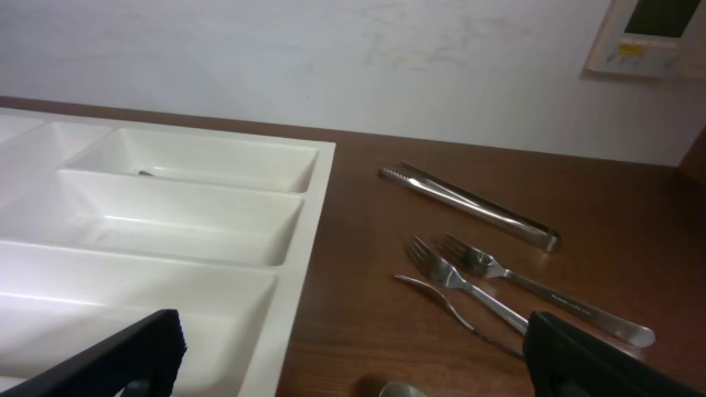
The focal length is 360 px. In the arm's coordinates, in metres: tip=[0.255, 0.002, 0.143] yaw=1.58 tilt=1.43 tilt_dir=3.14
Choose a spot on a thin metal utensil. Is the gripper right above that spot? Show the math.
Thin metal utensil: at (427, 288)
Going straight down, the gripper lands: below the image
Gap right in the image ~ 0.084 m
Gap up in the image ~ 0.165 m
Image right, in the arm's axes = (cos(yaw), sin(yaw)) = (cos(1.58), sin(1.58)) = (-0.009, 1.000)
Image up, in the arm's axes = (-sin(yaw), cos(yaw)) = (-1.000, -0.009)
Move = gap right * image right + gap up * image up = 0.084 * (-0.009, 1.000) + 0.165 * (-1.000, -0.009) = (-0.166, 0.083) m
Goal = tip + move = (0.255, 0.002) + (-0.166, 0.083) = (0.089, 0.085) m
Length of the move = sqrt((-0.166)**2 + 0.083**2) = 0.186 m
Lined up (within 0.02 m)? 0.186 >= 0.02, so no
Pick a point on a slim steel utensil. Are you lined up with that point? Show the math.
Slim steel utensil: at (420, 181)
Going straight down, the gripper lands: below the image
Gap right in the image ~ 0.105 m
Gap up in the image ~ 0.347 m
Image right, in the arm's axes = (cos(yaw), sin(yaw)) = (cos(1.58), sin(1.58)) = (-0.009, 1.000)
Image up, in the arm's axes = (-sin(yaw), cos(yaw)) = (-1.000, -0.009)
Move = gap right * image right + gap up * image up = 0.105 * (-0.009, 1.000) + 0.347 * (-1.000, -0.009) = (-0.348, 0.102) m
Goal = tip + move = (0.255, 0.002) + (-0.348, 0.102) = (-0.093, 0.104) m
Length of the move = sqrt((-0.348)**2 + 0.102**2) = 0.363 m
Lined up (within 0.02 m)? 0.363 >= 0.02, so no
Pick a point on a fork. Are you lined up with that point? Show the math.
Fork: at (477, 260)
Going straight down, the gripper lands: below the image
Gap right in the image ~ 0.136 m
Gap up in the image ~ 0.197 m
Image right, in the arm's axes = (cos(yaw), sin(yaw)) = (cos(1.58), sin(1.58)) = (-0.009, 1.000)
Image up, in the arm's axes = (-sin(yaw), cos(yaw)) = (-1.000, -0.009)
Move = gap right * image right + gap up * image up = 0.136 * (-0.009, 1.000) + 0.197 * (-1.000, -0.009) = (-0.198, 0.134) m
Goal = tip + move = (0.255, 0.002) + (-0.198, 0.134) = (0.057, 0.136) m
Length of the move = sqrt((-0.198)**2 + 0.134**2) = 0.239 m
Lined up (within 0.02 m)? 0.239 >= 0.02, so no
